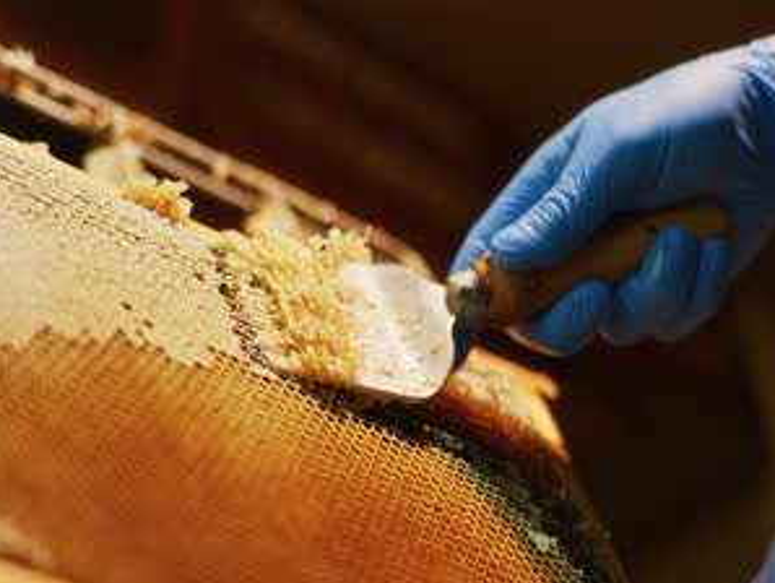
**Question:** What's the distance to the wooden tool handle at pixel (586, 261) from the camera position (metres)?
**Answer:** Roughly 0.755 metres.

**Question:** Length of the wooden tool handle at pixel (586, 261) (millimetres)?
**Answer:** Roughly 116 millimetres.

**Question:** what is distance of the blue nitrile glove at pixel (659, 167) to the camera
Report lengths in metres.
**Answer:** Roughly 0.763 metres.

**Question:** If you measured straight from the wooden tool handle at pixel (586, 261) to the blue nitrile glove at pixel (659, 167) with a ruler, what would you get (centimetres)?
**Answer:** Roughly 5.0 centimetres.

